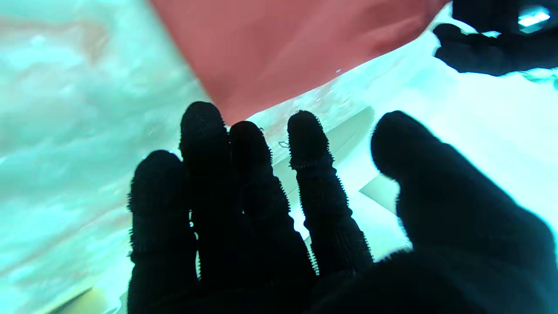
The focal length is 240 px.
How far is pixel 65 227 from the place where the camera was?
0.767ft

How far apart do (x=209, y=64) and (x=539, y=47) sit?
253 millimetres

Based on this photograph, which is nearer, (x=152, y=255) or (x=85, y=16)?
(x=152, y=255)

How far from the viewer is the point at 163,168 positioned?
0.274ft

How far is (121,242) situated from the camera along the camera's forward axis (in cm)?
34.0

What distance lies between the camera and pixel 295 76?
0.786 ft

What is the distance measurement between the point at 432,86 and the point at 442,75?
5.8 centimetres

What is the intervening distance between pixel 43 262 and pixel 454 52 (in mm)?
462

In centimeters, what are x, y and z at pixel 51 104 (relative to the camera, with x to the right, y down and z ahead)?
(-13.0, -3.0, 13.2)

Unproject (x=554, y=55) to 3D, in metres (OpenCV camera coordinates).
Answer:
(0.209, -0.077, 0.176)

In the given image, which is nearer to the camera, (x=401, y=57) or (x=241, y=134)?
(x=241, y=134)

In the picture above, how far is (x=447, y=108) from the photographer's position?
0.60m

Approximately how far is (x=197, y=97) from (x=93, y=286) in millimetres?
419

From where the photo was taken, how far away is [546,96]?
629 millimetres

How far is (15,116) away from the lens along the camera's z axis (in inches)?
4.96

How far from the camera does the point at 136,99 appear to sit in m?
0.16

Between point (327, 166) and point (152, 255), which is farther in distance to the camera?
point (327, 166)
